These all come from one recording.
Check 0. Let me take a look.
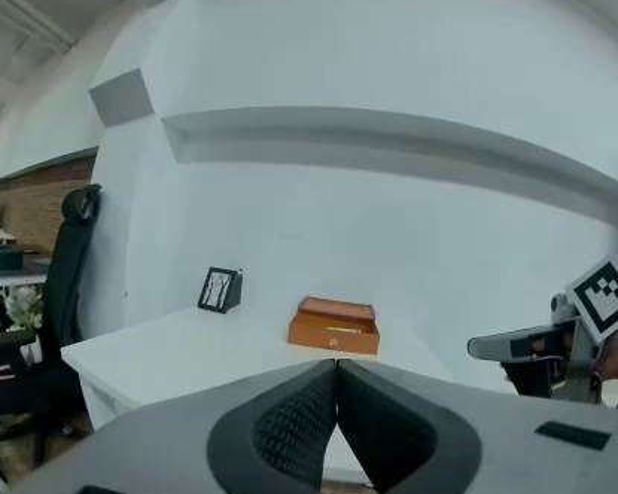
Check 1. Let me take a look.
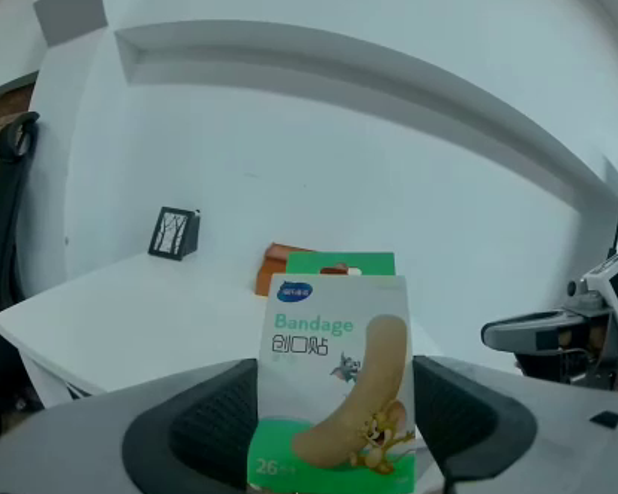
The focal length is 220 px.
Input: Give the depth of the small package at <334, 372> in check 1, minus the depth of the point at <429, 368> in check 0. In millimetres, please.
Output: -416 mm
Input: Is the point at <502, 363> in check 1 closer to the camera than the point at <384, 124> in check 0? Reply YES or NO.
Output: NO
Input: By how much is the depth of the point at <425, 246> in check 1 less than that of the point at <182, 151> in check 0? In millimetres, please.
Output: 247 mm
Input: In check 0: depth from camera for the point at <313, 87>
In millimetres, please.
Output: ~796 mm
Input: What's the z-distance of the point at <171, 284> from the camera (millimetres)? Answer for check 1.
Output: ~561 mm
